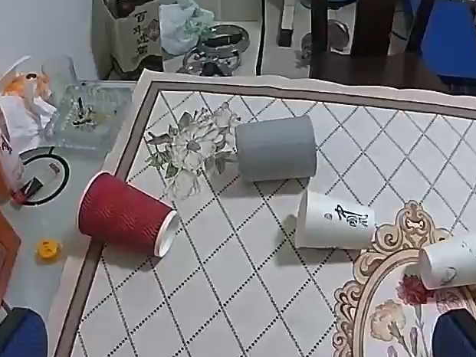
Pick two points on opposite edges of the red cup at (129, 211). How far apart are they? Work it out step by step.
Actual size ≈ 7.8 cm
Opposite edges: (117, 248), (137, 188)
Apparent size = sqrt((137 - 117)^2 + (248 - 188)^2) = 63 px
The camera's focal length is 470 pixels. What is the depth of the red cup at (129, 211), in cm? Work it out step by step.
Distance from the camera = focal length * actual size / apparent size = 470 * 7.8 / 63 = 58.2 cm
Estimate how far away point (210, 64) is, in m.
1.334
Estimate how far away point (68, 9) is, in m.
1.037
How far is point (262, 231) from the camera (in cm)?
61.8
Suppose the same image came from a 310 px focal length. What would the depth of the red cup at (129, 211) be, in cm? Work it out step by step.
Distance from the camera = focal length * actual size / apparent size = 310 * 7.8 / 63 = 38.4 cm
